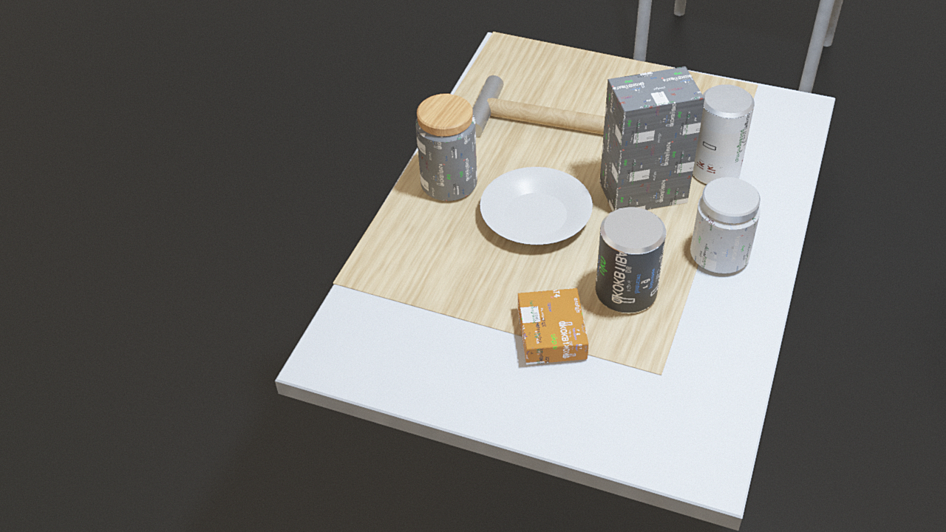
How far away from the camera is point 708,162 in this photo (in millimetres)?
1374

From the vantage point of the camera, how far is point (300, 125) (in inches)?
99.21

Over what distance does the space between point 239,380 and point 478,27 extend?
1.221 meters

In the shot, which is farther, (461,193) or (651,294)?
(461,193)

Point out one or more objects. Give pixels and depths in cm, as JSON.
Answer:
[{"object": "can", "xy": [723, 133], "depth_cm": 133.2}]

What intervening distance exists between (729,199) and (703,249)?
0.073m

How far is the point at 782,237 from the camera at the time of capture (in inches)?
52.61

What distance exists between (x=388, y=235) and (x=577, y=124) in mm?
318

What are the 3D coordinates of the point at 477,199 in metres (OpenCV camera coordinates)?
(0.006, -0.087, 1.397)

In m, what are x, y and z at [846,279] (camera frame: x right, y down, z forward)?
(0.751, 0.027, 2.136)

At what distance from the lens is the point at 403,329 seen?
1.252 m

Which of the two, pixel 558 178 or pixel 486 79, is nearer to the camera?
pixel 558 178

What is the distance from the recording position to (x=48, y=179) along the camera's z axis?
2415 mm

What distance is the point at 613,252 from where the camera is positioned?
46.75 inches

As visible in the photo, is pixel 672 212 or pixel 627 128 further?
pixel 672 212

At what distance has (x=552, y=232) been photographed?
134.6 centimetres

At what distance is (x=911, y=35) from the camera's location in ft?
8.838

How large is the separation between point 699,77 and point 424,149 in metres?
0.470
